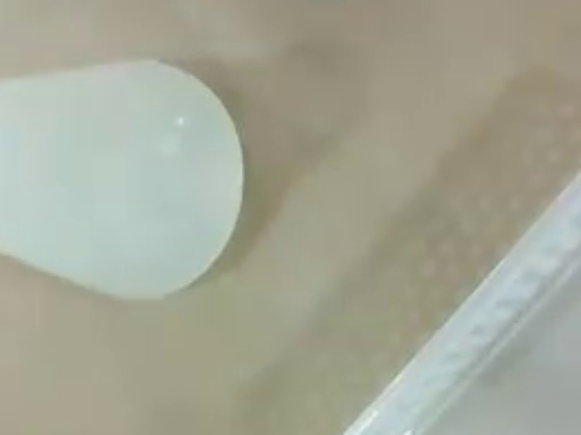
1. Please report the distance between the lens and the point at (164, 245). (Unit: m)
0.32 metres
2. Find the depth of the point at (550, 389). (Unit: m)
0.30 metres
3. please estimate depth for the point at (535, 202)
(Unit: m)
0.31 metres
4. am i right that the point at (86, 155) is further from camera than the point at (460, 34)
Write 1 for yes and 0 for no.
0
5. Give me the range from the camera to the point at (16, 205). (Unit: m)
0.25 metres
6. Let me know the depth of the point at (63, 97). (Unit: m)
0.28 metres
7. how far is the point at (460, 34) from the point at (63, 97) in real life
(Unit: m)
0.16 metres
